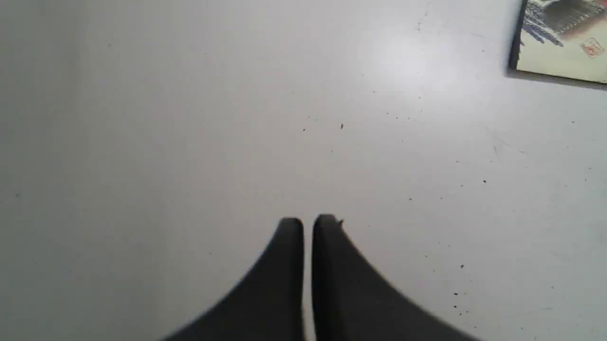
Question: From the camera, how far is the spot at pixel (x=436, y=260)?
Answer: 29.7 centimeters

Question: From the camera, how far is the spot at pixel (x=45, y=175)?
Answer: 32.7 centimeters

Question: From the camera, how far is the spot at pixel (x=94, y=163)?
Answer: 32.8 centimeters

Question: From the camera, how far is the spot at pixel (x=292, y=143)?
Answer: 32.5 centimeters

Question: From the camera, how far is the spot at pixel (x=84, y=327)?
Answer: 29.6 centimeters

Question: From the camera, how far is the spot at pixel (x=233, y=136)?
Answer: 32.9 centimeters

